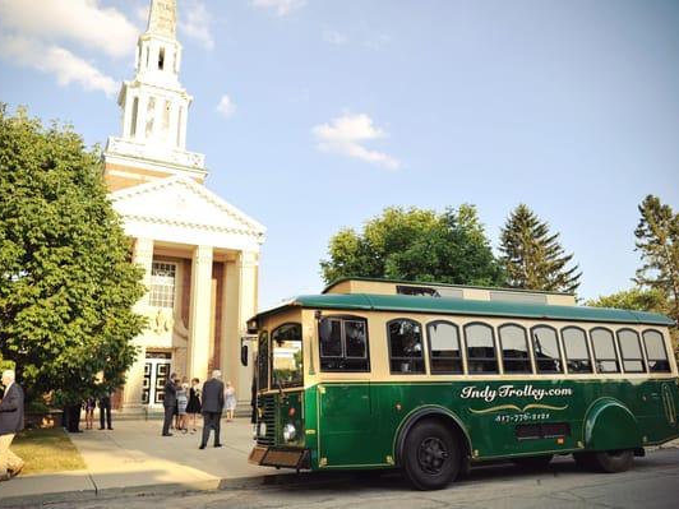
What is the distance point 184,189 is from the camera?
3311cm

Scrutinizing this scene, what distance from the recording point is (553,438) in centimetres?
1054

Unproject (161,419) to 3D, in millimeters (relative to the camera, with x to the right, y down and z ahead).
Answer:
(-8799, 8137, 28164)

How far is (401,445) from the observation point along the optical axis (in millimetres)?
8919

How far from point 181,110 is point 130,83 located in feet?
12.6

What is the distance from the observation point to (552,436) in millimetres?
10537

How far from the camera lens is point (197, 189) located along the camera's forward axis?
3338 centimetres

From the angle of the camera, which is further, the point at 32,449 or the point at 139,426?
the point at 139,426

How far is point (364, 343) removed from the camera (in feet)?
30.5

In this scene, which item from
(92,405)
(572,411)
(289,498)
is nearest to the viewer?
(289,498)

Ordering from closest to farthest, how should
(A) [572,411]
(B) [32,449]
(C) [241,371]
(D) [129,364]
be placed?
(A) [572,411], (B) [32,449], (D) [129,364], (C) [241,371]

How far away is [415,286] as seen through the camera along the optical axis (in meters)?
10.8

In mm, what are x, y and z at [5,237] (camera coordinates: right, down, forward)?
(-8553, -424, 14502)

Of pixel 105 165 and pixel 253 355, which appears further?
pixel 105 165

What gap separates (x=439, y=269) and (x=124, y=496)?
22245 mm

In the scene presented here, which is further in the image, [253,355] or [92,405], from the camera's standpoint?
[92,405]

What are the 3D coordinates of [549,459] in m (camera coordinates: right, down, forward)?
(4.49, 4.40, 12.43)

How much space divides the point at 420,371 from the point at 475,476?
2.83 meters

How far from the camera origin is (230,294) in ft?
114

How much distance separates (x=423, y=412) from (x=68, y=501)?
559 centimetres

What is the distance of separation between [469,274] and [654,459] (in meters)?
16.0

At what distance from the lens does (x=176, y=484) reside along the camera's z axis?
9415 mm

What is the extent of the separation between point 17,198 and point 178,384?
9031 millimetres
